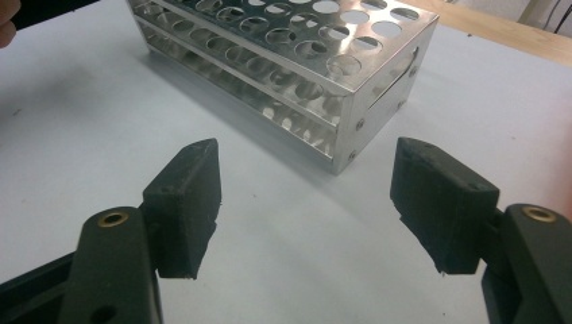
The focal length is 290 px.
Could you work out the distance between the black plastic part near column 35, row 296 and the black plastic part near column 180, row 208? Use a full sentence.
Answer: The straight-line distance between the black plastic part near column 35, row 296 and the black plastic part near column 180, row 208 is 39 mm.
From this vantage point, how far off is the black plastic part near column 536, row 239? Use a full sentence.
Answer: Relative to the camera, the black plastic part near column 536, row 239 sits at a depth of 69 mm.
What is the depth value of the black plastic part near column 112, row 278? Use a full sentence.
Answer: The distance between the lens and the black plastic part near column 112, row 278 is 62 mm.
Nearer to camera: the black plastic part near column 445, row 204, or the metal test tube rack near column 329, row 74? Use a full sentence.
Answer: In the comparison between the black plastic part near column 445, row 204 and the metal test tube rack near column 329, row 74, the closer to the camera is the black plastic part.
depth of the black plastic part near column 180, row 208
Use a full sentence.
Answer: The black plastic part near column 180, row 208 is at a depth of 82 mm.
